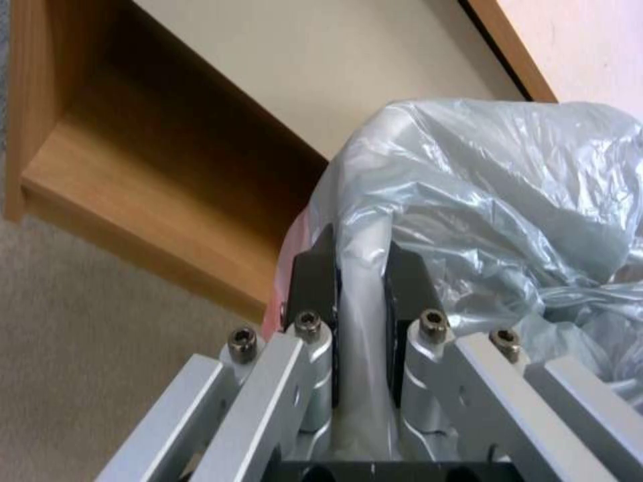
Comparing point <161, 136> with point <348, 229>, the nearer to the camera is point <348, 229>.
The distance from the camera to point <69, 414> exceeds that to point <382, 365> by 23.2cm.
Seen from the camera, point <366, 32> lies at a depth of 24.2cm.
